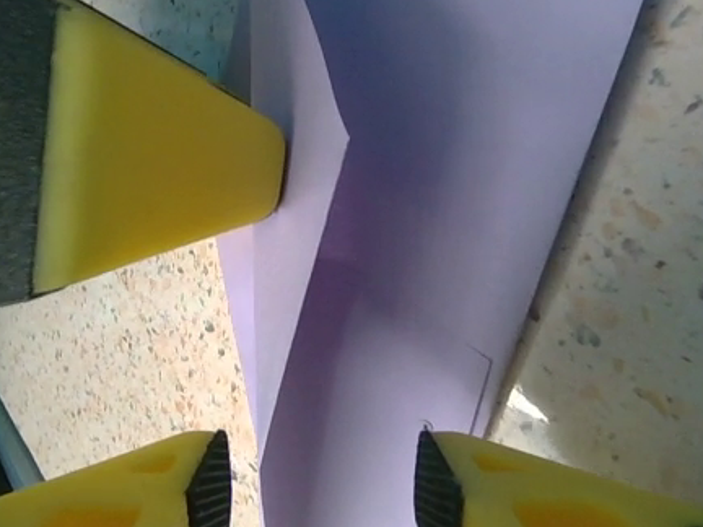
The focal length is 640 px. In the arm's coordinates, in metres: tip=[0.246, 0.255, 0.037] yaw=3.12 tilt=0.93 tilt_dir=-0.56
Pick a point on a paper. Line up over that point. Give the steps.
Paper: at (474, 74)
Going straight down, the gripper lands at: (450, 416)
Error right in the image ≈ 0.007 m
Error up in the image ≈ 0.058 m
Image right, in the arm's axes = (cos(yaw), sin(yaw)) = (cos(3.12), sin(3.12)) = (-1.000, 0.022)
Image up, in the arm's axes = (-sin(yaw), cos(yaw)) = (-0.022, -1.000)
Move = error right · image right + error up · image up = 0.007 · (-1.000, 0.022) + 0.058 · (-0.022, -1.000) = (-0.008, -0.058) m
New position = tip + move = (0.246, 0.255) + (-0.008, -0.058) = (0.238, 0.197) m
Distance to move = √((-0.008)² + (-0.058)²) = 0.059 m
Already lined up (within 0.02 m)? 0.059 ≥ 0.02, so no
